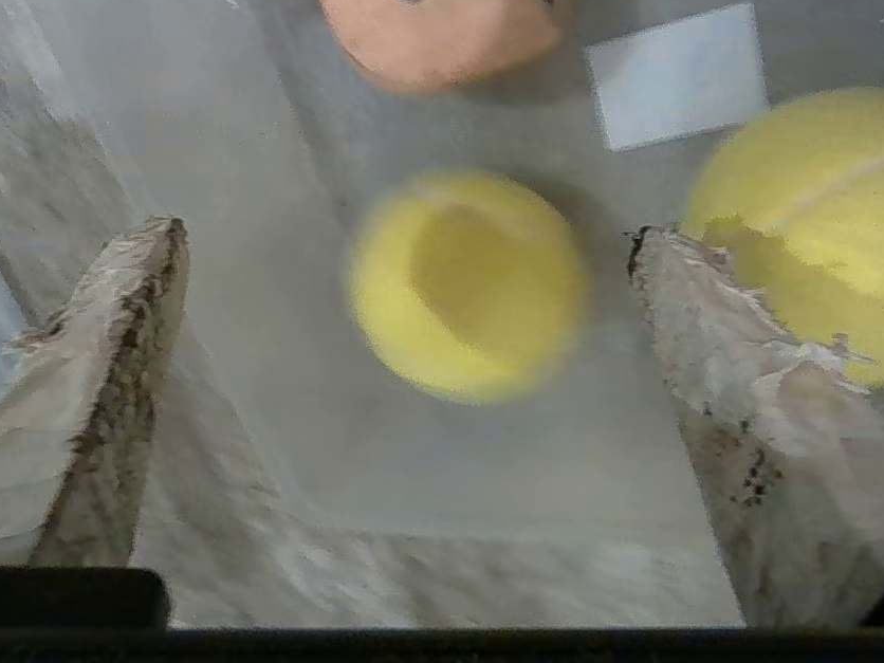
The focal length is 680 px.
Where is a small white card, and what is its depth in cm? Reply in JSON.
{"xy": [678, 77], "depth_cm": 18.5}
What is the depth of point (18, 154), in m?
0.33
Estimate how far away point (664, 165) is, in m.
0.20
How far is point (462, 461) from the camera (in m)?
0.28
